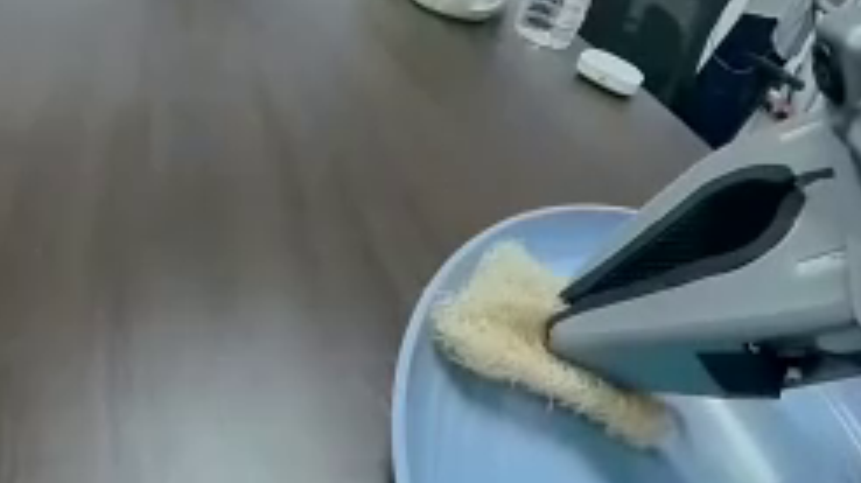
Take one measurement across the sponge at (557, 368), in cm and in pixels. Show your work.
Actual size ~ 8.8 cm
Edges: (464, 283), (642, 446)
Apparent size = sqrt((642 - 464)**2 + (446 - 283)**2) = 241 px
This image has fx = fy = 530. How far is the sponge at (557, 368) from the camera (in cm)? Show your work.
Depth = focal length * actual size / apparent size = 530 * 8.8 / 241 = 19.4 cm
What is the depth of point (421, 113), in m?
0.334
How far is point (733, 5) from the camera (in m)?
1.458
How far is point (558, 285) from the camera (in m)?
0.197
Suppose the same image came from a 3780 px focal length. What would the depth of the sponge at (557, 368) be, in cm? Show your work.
Depth = focal length * actual size / apparent size = 3780 * 8.8 / 241 = 138.0 cm
